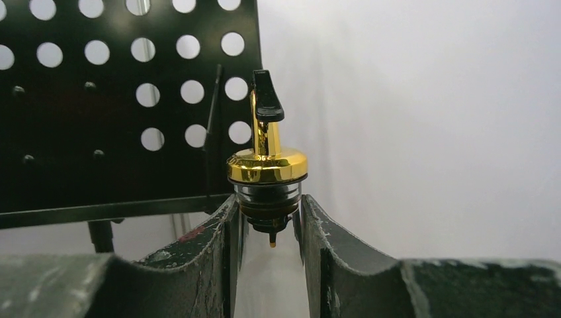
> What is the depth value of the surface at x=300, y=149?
43.1 cm
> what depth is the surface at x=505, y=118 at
27.8 cm
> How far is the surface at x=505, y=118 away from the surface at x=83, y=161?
41.6 cm
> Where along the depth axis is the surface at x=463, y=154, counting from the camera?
30.5 cm
